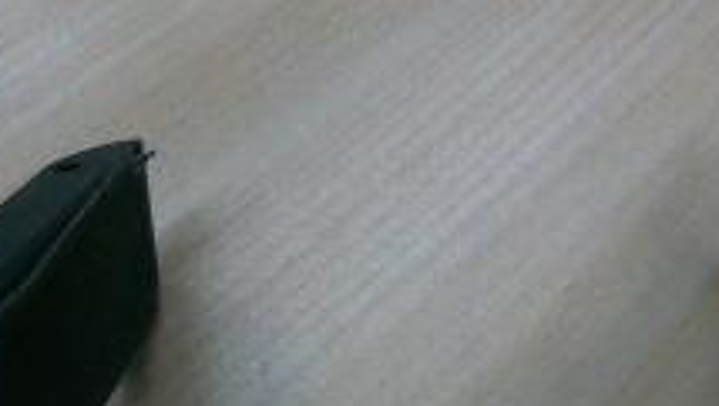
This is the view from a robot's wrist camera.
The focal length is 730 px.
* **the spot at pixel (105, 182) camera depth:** 78 mm
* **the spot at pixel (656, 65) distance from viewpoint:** 119 mm
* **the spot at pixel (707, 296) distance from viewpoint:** 104 mm
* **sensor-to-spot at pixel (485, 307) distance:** 105 mm
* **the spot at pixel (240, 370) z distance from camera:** 103 mm
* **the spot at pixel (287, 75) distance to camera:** 120 mm
